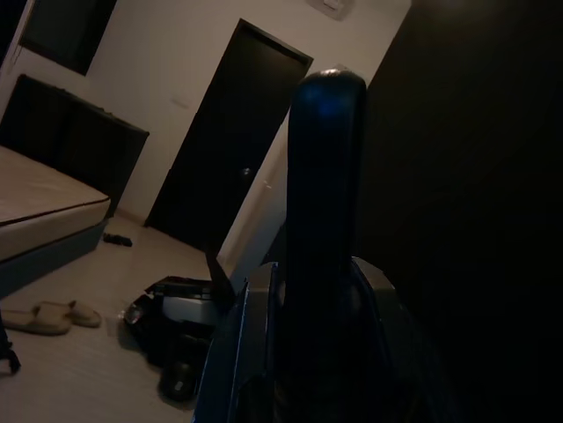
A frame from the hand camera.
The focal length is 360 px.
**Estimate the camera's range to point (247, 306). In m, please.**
Its depth is about 0.082 meters.

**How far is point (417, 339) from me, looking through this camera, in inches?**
Somewhere near 2.8 inches.

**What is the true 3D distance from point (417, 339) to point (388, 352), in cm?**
Looks like 0.8 centimeters.

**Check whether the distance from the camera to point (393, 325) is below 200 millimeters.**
Yes

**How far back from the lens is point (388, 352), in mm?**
Estimated at 69 millimeters.

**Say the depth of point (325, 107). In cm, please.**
About 7.5 centimeters.

